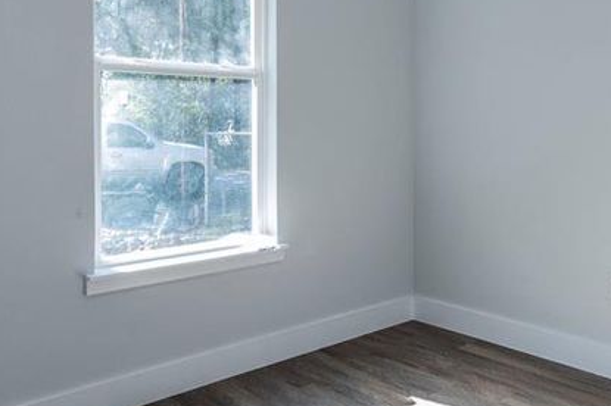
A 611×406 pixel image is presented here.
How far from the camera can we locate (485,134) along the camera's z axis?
3529 mm

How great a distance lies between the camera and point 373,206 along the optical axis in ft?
12.5

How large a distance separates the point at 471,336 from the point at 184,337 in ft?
5.22

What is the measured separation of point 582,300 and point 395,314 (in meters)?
1.19

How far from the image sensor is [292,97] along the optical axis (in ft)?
11.0

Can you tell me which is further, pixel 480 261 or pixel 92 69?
pixel 480 261

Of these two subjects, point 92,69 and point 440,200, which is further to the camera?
point 440,200

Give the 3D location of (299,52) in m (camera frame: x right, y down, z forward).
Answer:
(-0.02, -0.79, 3.34)

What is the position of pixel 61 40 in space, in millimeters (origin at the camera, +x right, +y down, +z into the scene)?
(-945, -651, 2638)

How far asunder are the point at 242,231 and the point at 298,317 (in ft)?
1.84

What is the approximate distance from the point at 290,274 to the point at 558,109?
162cm

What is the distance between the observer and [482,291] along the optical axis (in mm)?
3648

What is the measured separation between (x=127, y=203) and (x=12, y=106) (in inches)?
24.2

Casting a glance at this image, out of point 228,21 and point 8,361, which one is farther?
point 228,21

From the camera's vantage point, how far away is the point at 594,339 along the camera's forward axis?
10.2 feet

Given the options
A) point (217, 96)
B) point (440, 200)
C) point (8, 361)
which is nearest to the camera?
point (8, 361)

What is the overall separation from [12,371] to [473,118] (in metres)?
2.47

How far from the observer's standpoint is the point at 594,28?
2.92 metres

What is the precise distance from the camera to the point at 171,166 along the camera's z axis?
9.96ft

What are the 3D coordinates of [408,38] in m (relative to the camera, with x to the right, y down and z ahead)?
(0.64, -1.02, 3.85)

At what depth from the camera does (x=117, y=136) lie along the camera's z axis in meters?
2.87

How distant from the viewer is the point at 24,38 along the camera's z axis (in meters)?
2.56

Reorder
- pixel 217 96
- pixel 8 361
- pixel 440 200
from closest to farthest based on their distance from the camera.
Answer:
pixel 8 361 < pixel 217 96 < pixel 440 200
